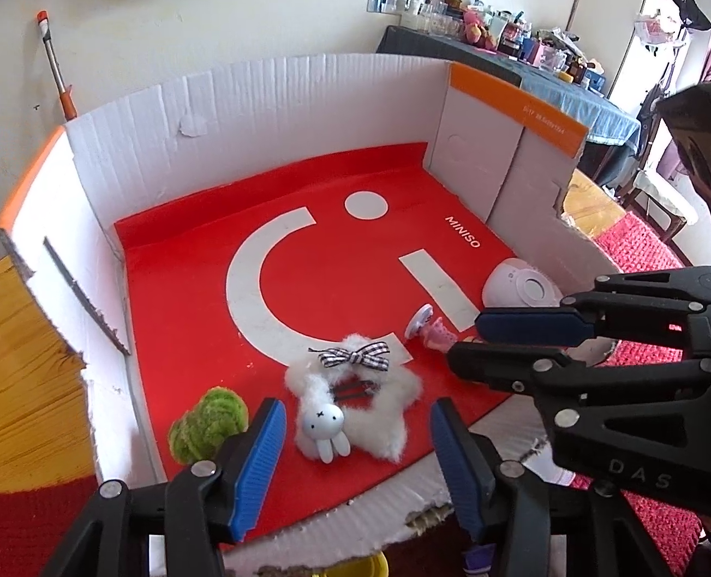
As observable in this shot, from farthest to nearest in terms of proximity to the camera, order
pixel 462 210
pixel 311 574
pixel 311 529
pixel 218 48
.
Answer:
pixel 218 48, pixel 462 210, pixel 311 529, pixel 311 574

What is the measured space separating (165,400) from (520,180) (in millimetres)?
247

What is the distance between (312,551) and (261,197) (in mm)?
214

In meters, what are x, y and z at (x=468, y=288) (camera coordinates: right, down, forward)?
(0.068, -0.001, 0.193)

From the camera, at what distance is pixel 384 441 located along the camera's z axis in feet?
0.404

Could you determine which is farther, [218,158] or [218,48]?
[218,48]

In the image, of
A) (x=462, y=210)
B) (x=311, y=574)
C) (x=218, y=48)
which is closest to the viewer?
(x=311, y=574)

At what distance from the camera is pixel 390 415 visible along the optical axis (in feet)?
0.427

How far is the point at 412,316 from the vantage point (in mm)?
178

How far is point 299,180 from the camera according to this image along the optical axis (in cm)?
23.5

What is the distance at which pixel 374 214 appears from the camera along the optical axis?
0.228m

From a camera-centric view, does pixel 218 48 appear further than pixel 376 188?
Yes

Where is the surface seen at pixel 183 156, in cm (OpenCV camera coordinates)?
(-10.8, -8.5, 17.8)

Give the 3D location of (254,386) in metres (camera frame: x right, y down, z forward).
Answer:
(-0.047, 0.045, 0.145)

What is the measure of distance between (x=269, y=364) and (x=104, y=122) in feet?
0.541

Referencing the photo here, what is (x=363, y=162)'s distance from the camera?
25.3cm

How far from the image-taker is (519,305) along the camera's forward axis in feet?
0.550

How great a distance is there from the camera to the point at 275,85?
0.604ft

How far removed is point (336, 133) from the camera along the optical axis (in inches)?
9.36

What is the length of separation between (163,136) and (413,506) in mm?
224

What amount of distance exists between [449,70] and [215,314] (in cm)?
24.3

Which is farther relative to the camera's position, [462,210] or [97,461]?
[462,210]

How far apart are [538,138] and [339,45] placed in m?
1.194
